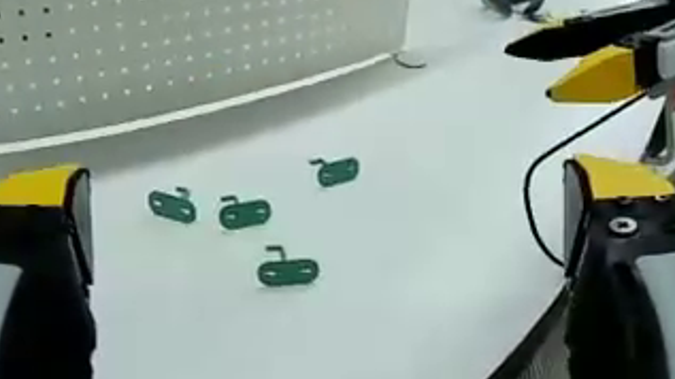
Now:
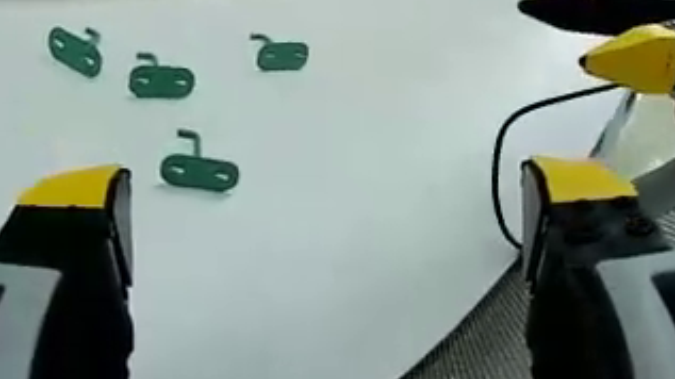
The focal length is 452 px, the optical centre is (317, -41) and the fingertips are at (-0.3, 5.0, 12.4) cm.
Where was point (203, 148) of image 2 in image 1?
[287, 255]
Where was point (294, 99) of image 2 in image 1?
[357, 203]
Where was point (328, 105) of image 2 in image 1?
[386, 201]
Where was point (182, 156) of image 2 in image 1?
[271, 262]
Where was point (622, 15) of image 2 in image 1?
[599, 37]
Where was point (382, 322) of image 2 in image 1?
[451, 354]
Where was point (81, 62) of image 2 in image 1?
[179, 213]
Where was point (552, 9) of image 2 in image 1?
[537, 47]
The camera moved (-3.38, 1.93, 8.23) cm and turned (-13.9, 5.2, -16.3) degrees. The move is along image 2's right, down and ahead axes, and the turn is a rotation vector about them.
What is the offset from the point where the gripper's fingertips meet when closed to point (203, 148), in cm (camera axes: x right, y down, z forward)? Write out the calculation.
Match in image 1: (287, 255)
Lens distortion: too large to triangulate
Estimated depth ≈ 25.5 cm
Right of the camera ≈ -7.1 cm
Down from the camera ≈ 11.7 cm
From the fingertips = (right, down, depth) - fingertips = (-7.1, 11.7, 25.5) - (-0.3, 5.0, 12.4) = (-6.8, 6.7, 13.1) cm
Between the fingers? no
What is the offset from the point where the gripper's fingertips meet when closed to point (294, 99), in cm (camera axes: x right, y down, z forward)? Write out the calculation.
Match in image 1: (357, 203)
Lens distortion: too large to triangulate
Estimated depth ≈ 32.7 cm
Right of the camera ≈ -1.7 cm
Down from the camera ≈ 10.5 cm
From the fingertips = (right, down, depth) - fingertips = (-1.7, 10.5, 32.7) - (-0.3, 5.0, 12.4) = (-1.4, 5.5, 20.3) cm
Between the fingers? no
